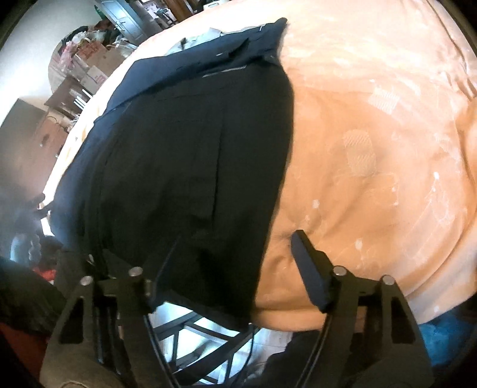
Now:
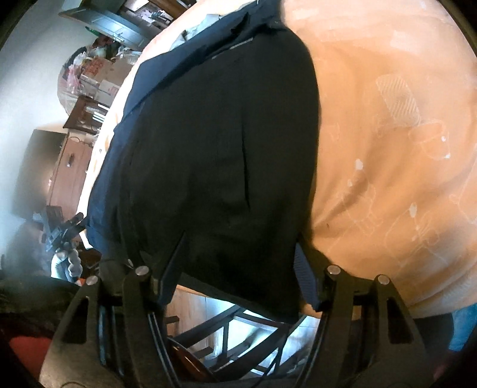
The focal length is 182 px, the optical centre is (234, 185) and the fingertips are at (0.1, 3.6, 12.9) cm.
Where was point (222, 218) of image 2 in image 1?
[188, 229]
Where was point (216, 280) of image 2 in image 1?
[179, 286]
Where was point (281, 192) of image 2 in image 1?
[246, 216]
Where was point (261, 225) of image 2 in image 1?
[223, 241]
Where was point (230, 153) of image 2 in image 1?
[203, 173]
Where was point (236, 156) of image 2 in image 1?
[209, 176]
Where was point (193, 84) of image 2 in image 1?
[182, 100]
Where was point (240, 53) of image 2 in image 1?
[230, 79]
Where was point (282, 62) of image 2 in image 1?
[267, 99]
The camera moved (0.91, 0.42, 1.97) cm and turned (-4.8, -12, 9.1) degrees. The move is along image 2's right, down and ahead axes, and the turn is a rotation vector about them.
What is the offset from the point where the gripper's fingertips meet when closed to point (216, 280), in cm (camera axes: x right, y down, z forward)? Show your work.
Same point in image 1: (179, 286)
Lens distortion: too large to triangulate
Estimated depth: about 12.8 cm
Right of the camera: about -1.4 cm
Down from the camera: about 7.5 cm
From the fingertips = (right, down, depth) - fingertips = (-1.4, 7.5, 12.8) - (0.1, 3.6, 12.9) = (-1.5, 3.9, -0.1) cm
If I closed now, would that point be between the fingertips? no
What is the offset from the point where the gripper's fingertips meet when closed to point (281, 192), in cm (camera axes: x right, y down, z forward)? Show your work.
Same point in image 1: (246, 216)
Lens distortion: small
Corrected for the turn = (246, 216) rotated by (4.8, 12, -9.1) degrees = (289, 196)
Parallax in x = 289 - 281 = 8 px, too small to triangulate
Estimated depth: about 11.2 cm
Right of the camera = (x - centre x) * depth / focal length = (281 - 234) * 11.2 / 182 = 2.9 cm
Down from the camera = (y - centre y) * depth / focal length = (192 - 185) * 11.2 / 182 = 0.4 cm
From the fingertips = (right, down, depth) - fingertips = (2.9, 0.4, 11.2) - (0.1, 3.6, 12.9) = (2.8, -3.2, -1.7) cm
If I closed now, would that point be between the fingertips? no
